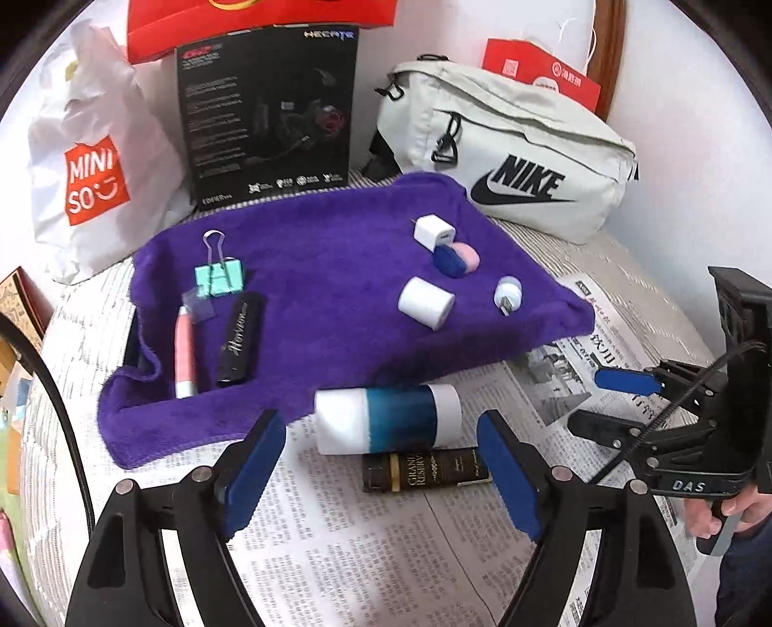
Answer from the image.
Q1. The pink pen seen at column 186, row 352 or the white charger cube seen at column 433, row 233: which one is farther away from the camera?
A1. white charger cube

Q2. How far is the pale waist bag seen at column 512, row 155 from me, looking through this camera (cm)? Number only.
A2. 28.0

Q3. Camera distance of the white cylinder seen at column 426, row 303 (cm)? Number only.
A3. 20.0

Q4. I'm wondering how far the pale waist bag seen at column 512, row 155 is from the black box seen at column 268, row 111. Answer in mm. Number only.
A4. 290

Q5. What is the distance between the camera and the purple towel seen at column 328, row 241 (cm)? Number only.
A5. 27.7

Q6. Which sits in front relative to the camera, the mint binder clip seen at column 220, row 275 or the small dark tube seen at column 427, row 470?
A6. small dark tube

